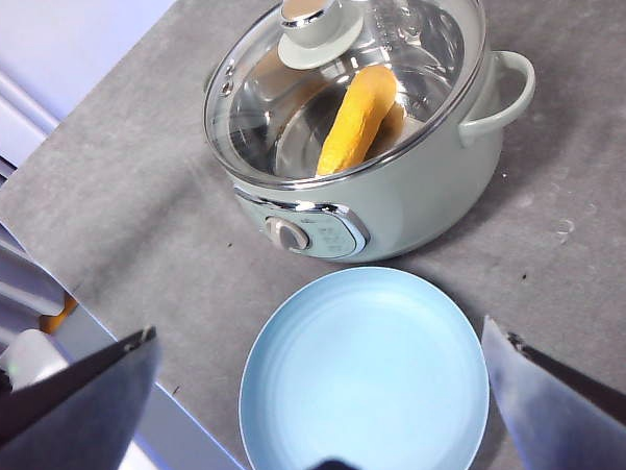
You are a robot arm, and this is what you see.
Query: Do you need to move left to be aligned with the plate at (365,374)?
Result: No.
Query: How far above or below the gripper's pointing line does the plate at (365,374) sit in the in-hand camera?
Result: A correction of 16.3 centimetres down.
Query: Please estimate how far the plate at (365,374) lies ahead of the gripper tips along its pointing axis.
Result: 20.6 centimetres forward.
